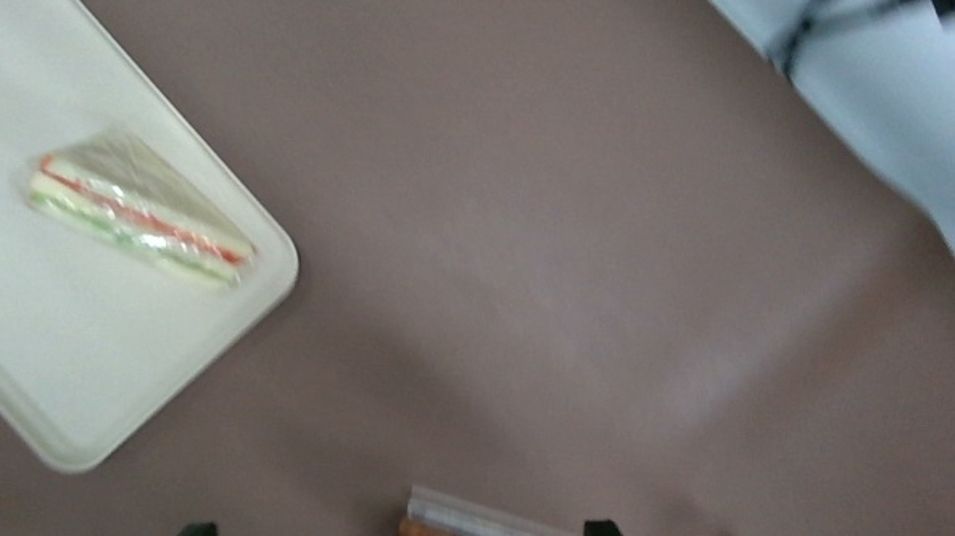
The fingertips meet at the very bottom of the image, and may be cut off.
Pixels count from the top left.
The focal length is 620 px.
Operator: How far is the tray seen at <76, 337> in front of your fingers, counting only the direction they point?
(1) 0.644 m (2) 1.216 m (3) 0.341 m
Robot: (3) 0.341 m
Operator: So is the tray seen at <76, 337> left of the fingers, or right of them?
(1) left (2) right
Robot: (1) left
